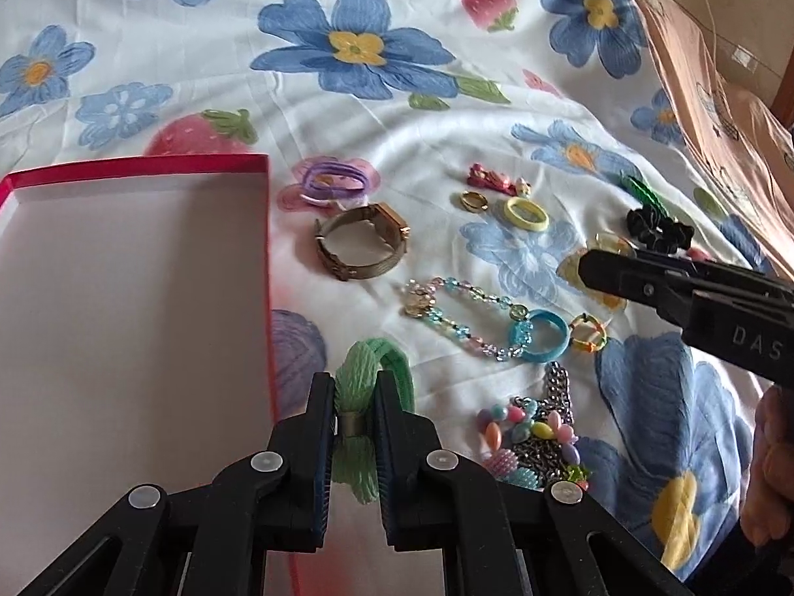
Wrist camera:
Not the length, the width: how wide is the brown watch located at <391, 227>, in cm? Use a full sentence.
The span of the brown watch located at <391, 227> from edge to edge is 6.1 centimeters.
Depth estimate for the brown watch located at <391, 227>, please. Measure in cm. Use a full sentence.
The range from the camera to the brown watch located at <391, 227> is 26.6 centimeters.
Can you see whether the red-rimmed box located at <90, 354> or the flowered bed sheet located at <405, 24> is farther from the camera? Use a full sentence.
Of the pair the red-rimmed box located at <90, 354> and the flowered bed sheet located at <405, 24>, the one farther out is the flowered bed sheet.
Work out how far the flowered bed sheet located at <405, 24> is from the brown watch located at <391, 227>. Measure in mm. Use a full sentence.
As the crow flies, the flowered bed sheet located at <405, 24> to the brown watch located at <391, 227> is 457 millimeters.
